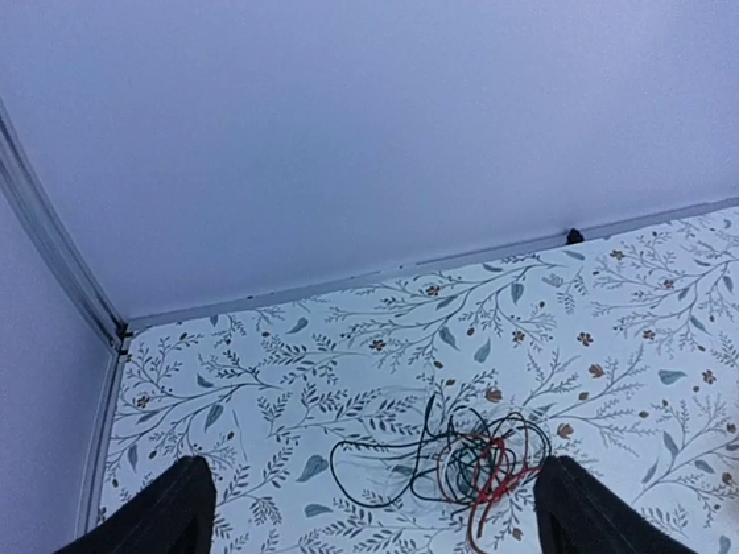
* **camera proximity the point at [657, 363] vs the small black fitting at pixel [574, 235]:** The point at [657, 363]
